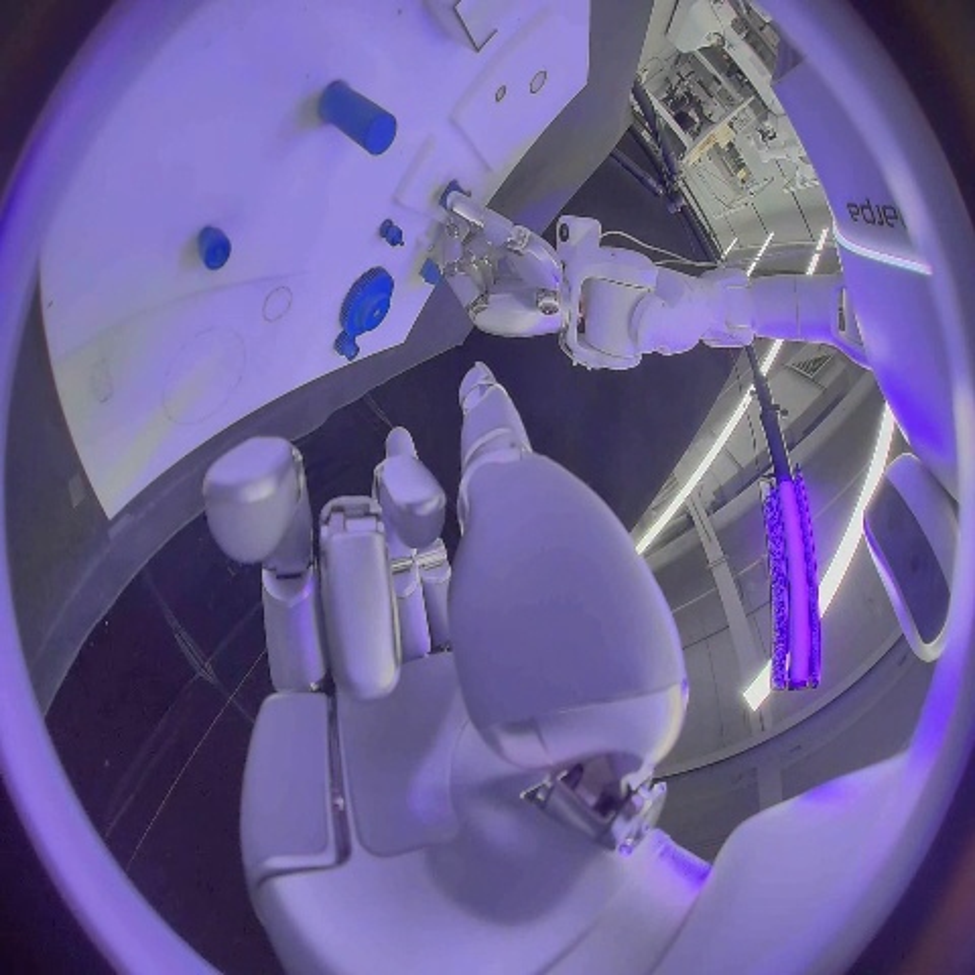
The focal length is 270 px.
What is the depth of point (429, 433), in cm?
99.0
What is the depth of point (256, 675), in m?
0.472
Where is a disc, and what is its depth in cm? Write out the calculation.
Position in the image: (366, 305)
Opposite edges: (351, 334), (383, 269)
Size in the image = sqrt((383 - 351)**2 + (334 - 269)**2) = 72 px
True size ~ 5.8 cm
Depth = focal length * true size / size in the image = 270 * 5.8 / 72 = 21.8 cm
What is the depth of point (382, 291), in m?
0.222
